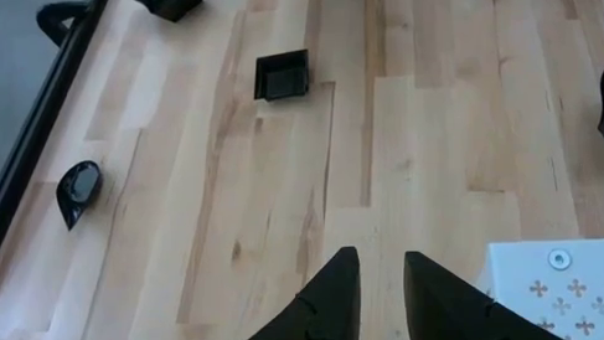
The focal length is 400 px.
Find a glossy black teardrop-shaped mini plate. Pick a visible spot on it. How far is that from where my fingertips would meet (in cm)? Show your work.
Where the fingertips would meet: at (385, 267), depth ≈ 11.0 cm
Glossy black teardrop-shaped mini plate: at (81, 180), depth ≈ 43.8 cm
Forward = object depth - fingertip depth = 43.8 - 11.0 = 32.8 cm
Right of the fingertips ≈ -30.4 cm
Down from the fingertips ≈ -3.7 cm
Total distance = sqrt(forward^2 + right^2 + down^2) = sqrt(32.8^2 + (-30.4)^2 + (-3.7)^2) = 44.9 cm
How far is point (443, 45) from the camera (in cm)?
44.4
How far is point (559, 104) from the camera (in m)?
0.388
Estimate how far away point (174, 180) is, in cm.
42.8
